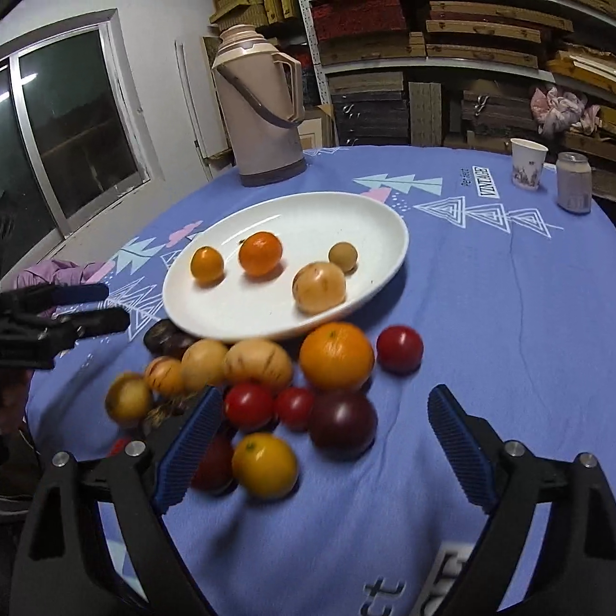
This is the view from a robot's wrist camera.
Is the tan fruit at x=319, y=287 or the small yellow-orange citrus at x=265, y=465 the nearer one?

It looks like the small yellow-orange citrus is nearer.

